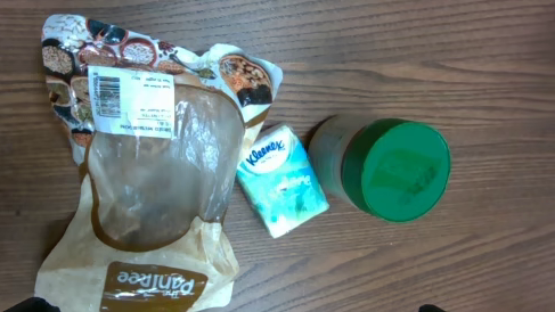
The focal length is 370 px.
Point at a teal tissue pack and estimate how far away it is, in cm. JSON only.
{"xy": [275, 173], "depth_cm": 27.4}
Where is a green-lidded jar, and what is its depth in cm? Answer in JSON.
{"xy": [382, 159], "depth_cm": 22.9}
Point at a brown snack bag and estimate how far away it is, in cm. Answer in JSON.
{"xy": [161, 107], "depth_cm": 22.0}
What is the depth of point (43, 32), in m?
0.202
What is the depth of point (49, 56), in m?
0.205
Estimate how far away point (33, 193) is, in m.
0.266
